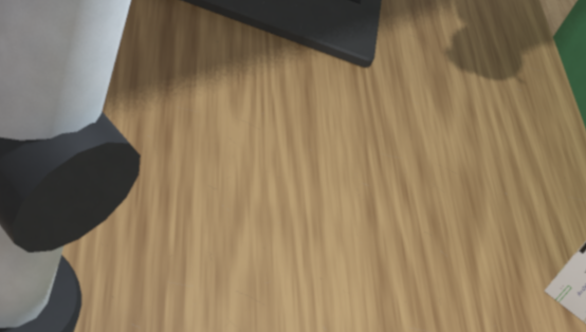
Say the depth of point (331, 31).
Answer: Roughly 95.1 centimetres.
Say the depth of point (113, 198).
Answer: Roughly 52.8 centimetres.
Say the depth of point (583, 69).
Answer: Roughly 123.3 centimetres.
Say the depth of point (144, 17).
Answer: Roughly 88.9 centimetres.
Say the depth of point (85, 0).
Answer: Roughly 42.0 centimetres.
